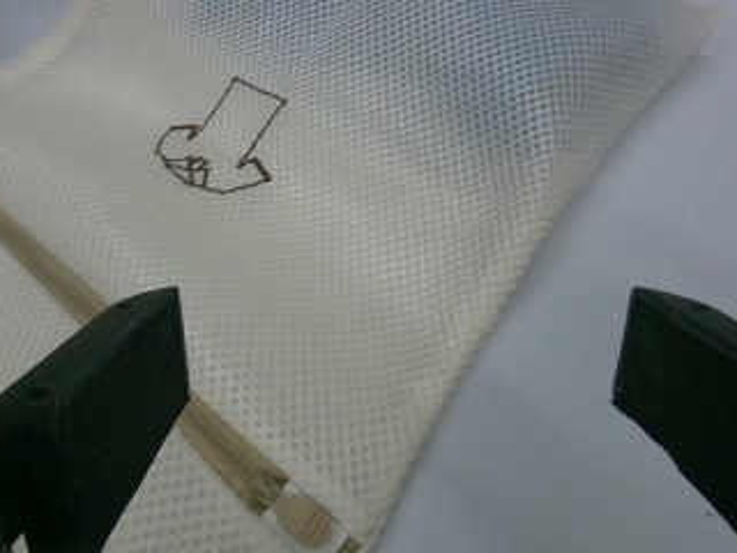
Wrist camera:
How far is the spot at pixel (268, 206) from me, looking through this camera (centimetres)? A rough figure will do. 22
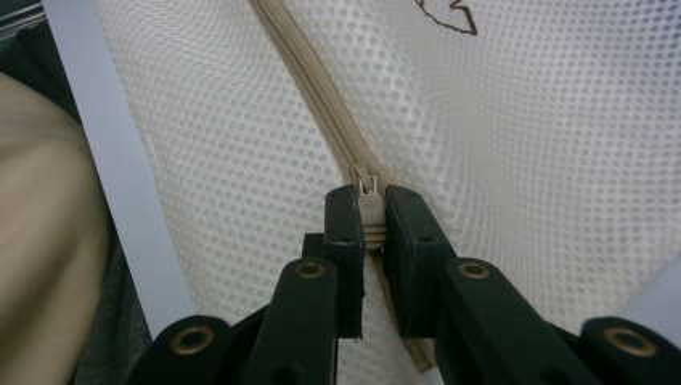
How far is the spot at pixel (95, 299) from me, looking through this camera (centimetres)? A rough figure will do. 20
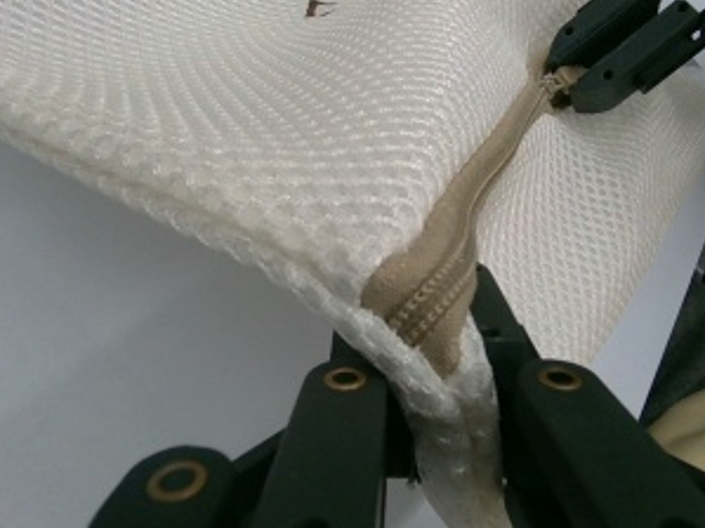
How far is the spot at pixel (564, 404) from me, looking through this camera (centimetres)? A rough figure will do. 6
